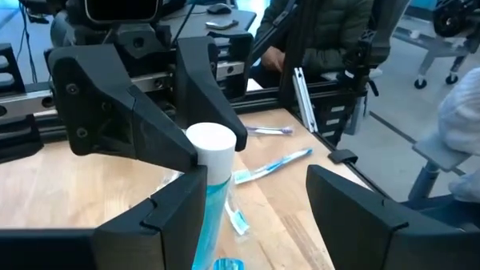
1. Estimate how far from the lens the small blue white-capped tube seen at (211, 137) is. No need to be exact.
~0.11 m
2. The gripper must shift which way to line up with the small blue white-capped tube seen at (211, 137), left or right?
Left
